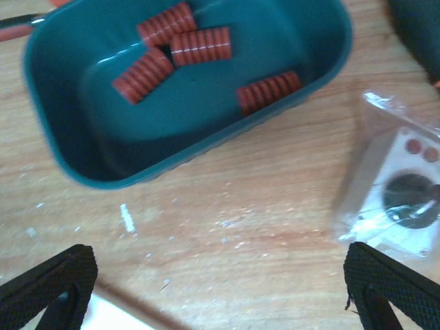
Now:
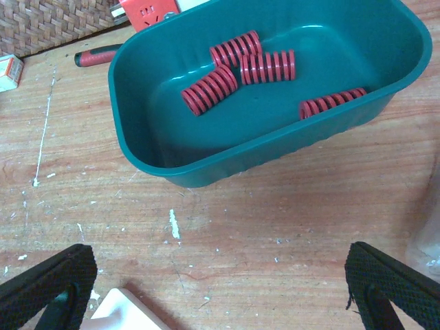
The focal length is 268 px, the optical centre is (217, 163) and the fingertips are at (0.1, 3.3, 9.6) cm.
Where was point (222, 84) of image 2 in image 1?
[156, 70]
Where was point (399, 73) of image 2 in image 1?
[325, 61]
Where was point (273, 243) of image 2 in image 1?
[220, 226]
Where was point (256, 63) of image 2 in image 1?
[189, 44]
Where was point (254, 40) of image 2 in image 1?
[185, 13]
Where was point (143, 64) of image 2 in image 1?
[63, 50]
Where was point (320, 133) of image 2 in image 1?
[257, 123]
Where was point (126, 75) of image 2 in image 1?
[47, 66]
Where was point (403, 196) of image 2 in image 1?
[329, 173]
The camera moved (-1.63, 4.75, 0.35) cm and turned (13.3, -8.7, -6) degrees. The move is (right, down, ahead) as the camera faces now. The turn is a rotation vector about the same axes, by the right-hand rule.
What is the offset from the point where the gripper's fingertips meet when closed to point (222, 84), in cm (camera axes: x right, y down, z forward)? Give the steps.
Same point in image 1: (156, 70)
Lens distortion: small
Corrected for the turn = (156, 70) rotated by (-13.3, 8.7, 6) degrees = (206, 133)
Parallax in y = 133 - 84 = 49 px
Pixels from centre = 133 - 163 = -30 px
Depth = (focal length × move down - pixels from centre × move ahead) / parallax = (268 × 4.75 - (-30) × 0.35) / 49 = (1273 - (-10.5)) / 49 = 1283.5 / 49 = 26.2 cm
Right of the camera = (x - centre x) × depth / focal length = (222 - 217) × 26.2 / 268 = 0.5 cm
Down from the camera = (y - centre y) × depth / focal length = (84 - 163) × 26.2 / 268 = -7.7 cm
From the fingertips = (right, down, depth) - fingertips = (0.5, -7.7, 26.2) - (0.1, 3.3, 9.6) = (0.4, -11.0, 16.6) cm
Between the fingers? no
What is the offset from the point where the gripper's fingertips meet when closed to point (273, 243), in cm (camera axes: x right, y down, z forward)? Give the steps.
Same point in image 1: (220, 226)
Lens distortion: small
Corrected for the turn = (220, 226) rotated by (-13.3, 8.7, 6) degrees = (252, 300)
Parallax in y = 300 - 243 = 57 px
Pixels from centre = 300 - 163 = 137 px
Depth = (focal length × move down - pixels from centre × move ahead) / parallax = (268 × 4.75 - 137 × 0.35) / 57 = (1273 - 47.95) / 57 = 1225.05 / 57 = 21.5 cm
Right of the camera = (x - centre x) × depth / focal length = (273 - 217) × 21.5 / 268 = 4.5 cm
Down from the camera = (y - centre y) × depth / focal length = (243 - 163) × 21.5 / 268 = 6.4 cm
From the fingertips = (right, down, depth) - fingertips = (4.5, 6.4, 21.5) - (0.1, 3.3, 9.6) = (4.4, 3.1, 11.9) cm
Between the fingers? no
